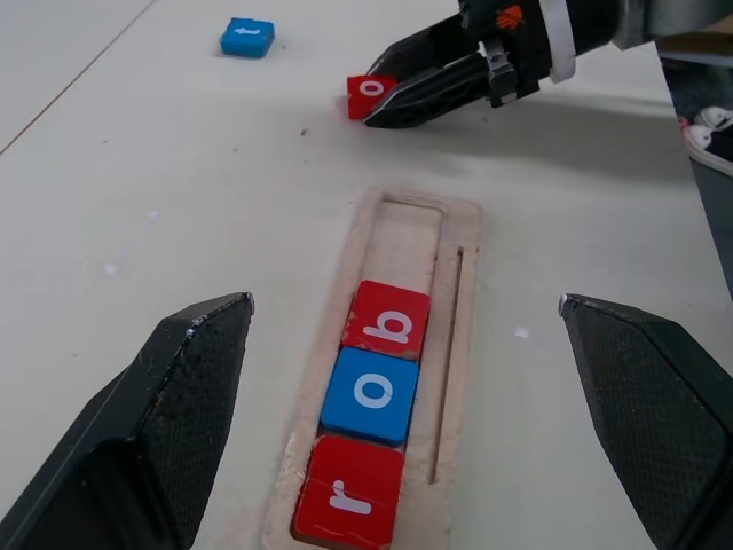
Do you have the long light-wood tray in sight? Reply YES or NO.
YES
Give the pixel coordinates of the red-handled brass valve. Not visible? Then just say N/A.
N/A
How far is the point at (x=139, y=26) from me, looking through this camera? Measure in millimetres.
314
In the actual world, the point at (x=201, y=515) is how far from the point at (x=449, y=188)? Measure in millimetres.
199
